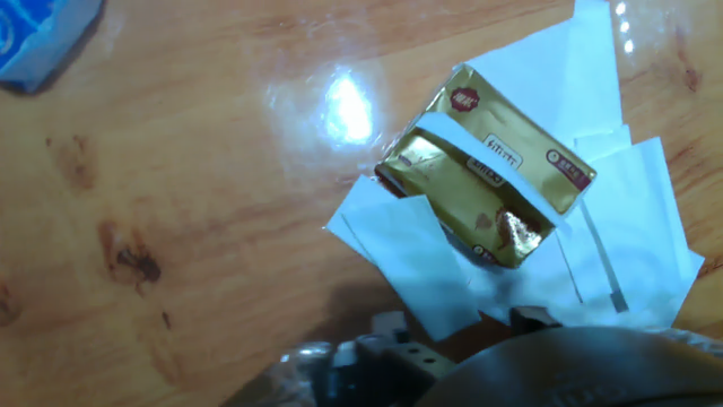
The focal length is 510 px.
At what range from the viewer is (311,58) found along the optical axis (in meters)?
0.383

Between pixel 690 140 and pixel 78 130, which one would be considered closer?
pixel 78 130

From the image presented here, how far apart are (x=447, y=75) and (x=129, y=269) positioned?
0.280m

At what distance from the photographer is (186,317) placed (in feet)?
1.265

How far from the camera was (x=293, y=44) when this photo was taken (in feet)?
1.254

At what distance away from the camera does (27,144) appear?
1.229 ft

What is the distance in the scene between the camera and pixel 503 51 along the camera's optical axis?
0.389m

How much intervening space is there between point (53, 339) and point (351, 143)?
0.266 meters

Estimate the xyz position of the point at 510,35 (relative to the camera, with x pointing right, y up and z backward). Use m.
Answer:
(0.107, 0.130, -0.390)

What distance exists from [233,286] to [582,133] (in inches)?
11.35

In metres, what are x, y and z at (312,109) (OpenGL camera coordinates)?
(-0.043, 0.074, -0.385)

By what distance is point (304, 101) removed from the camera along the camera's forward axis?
1.260 feet

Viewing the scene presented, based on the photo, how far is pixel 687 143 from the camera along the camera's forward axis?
1.314 feet

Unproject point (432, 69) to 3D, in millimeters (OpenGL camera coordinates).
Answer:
(48, 104, -388)

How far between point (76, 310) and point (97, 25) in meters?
0.210

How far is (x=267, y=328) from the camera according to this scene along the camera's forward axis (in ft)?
1.276

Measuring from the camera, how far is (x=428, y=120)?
315 mm

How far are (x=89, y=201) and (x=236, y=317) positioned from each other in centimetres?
13.7

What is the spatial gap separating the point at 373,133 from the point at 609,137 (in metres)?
0.179
